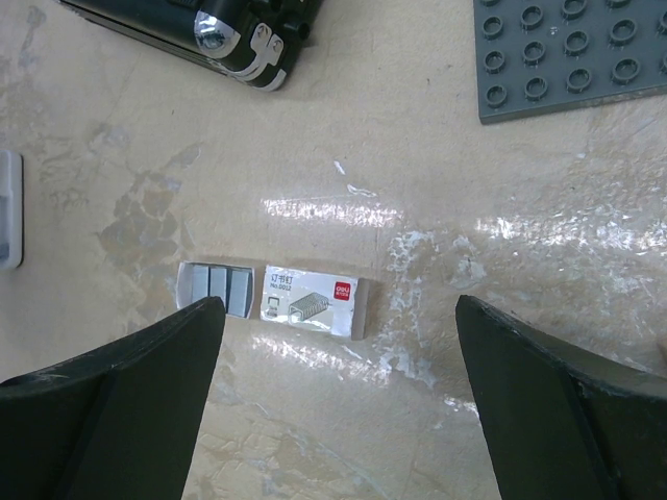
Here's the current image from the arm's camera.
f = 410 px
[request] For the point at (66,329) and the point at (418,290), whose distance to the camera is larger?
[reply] The point at (66,329).
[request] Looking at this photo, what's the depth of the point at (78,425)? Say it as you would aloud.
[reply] Sixty-nine millimetres.
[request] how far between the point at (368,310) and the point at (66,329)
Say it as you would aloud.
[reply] Two hundred fifty-nine millimetres.
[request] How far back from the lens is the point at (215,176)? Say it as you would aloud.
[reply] Two hundred sixty-two millimetres.
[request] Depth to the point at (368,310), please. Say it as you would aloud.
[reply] Two hundred twelve millimetres.
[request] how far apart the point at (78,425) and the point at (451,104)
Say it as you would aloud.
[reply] One hundred ninety-two millimetres.
